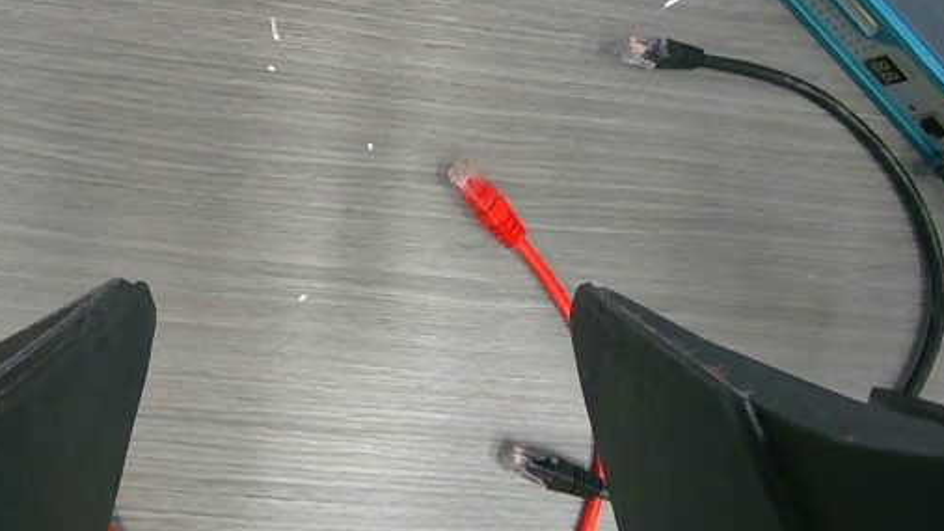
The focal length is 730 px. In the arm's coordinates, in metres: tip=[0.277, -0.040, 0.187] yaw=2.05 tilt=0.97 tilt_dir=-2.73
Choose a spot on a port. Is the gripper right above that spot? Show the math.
Port: at (928, 123)
Where the gripper would land: (324, 285)
Gap right in the image ~ 0.279 m
Gap up in the image ~ 0.073 m
Image right, in the arm's axes = (cos(yaw), sin(yaw)) = (cos(2.05), sin(2.05)) = (-0.461, 0.887)
Image up, in the arm's axes = (-sin(yaw), cos(yaw)) = (-0.887, -0.461)
Move = gap right * image right + gap up * image up = 0.279 * (-0.461, 0.887) + 0.073 * (-0.887, -0.461) = (-0.193, 0.214) m
New position = tip + move = (0.277, -0.040) + (-0.193, 0.214) = (0.084, 0.174) m
Distance to move = sqrt((-0.193)**2 + 0.214**2) = 0.288 m
Lined up (within 0.02 m)? 0.288 >= 0.02, so no
